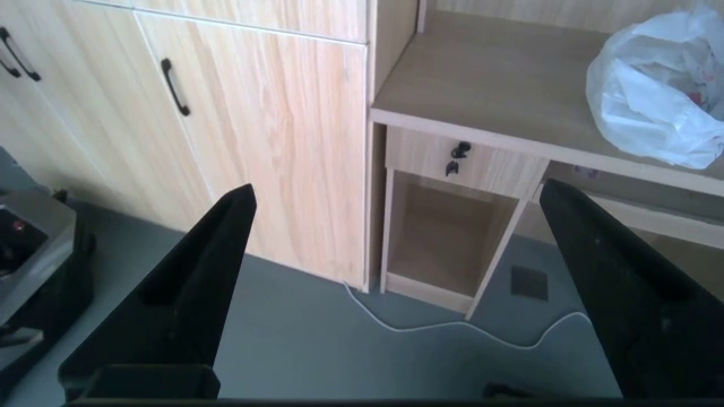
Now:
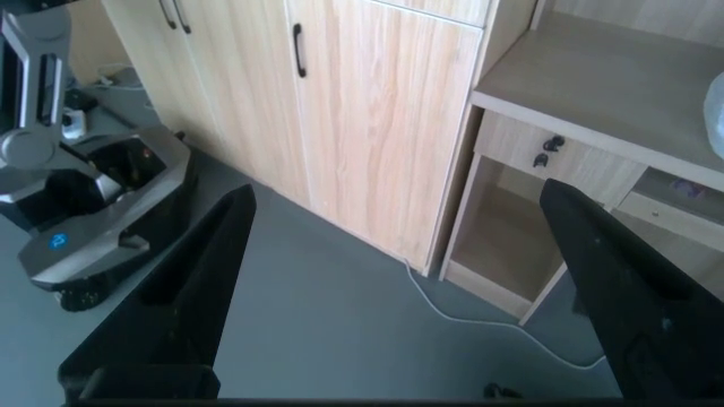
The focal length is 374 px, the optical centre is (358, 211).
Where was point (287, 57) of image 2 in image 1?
[163, 95]
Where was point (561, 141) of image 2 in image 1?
[467, 147]
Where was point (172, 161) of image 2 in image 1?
[54, 228]
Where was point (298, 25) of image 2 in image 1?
[166, 60]
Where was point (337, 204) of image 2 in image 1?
[259, 238]
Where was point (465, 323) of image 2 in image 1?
[414, 332]
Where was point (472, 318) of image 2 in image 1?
[419, 324]
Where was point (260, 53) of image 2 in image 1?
[132, 95]
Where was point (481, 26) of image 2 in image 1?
[364, 42]
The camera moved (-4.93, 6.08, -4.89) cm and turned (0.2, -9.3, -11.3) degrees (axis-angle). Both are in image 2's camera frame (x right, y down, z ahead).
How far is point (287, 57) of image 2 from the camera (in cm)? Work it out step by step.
In image 1: (163, 95)
Lens distortion: small
Corrected for the turn = (163, 95) rotated by (-0.2, 9.3, 11.3) degrees = (259, 76)
Parallax in x = 259 - 287 = -28 px
Pixels from centre = 259 - 358 = -99 px
Depth = (focal length * move right - pixels from centre * move ahead) / parallax = (374 * (-4.93) - (-99) * (-4.89)) / (-28) = (-1843.82 - 484.11) / (-28) = -2327.93 / (-28) = 83.1 cm
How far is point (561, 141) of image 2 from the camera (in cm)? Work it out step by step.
In image 1: (467, 147)
Lens distortion: small
Corrected for the turn = (467, 147) rotated by (-0.2, 9.3, 11.3) degrees = (548, 174)
Parallax in y = 174 - 141 = 33 px
Pixels from centre = 174 - 211 = -37 px
Depth = (focal length * move down - pixels from centre * move ahead) / parallax = (374 * 6.08 - (-37) * (-4.89)) / 33 = (2273.92 - 180.93) / 33 = 2092.99 / 33 = 63.4 cm
